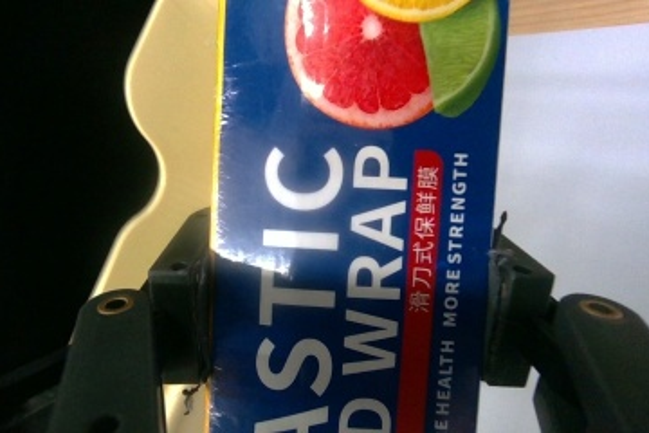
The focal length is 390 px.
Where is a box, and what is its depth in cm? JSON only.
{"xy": [352, 240], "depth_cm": 7.6}
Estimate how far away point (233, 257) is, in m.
0.08
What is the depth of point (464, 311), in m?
0.07
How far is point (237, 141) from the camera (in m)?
0.08
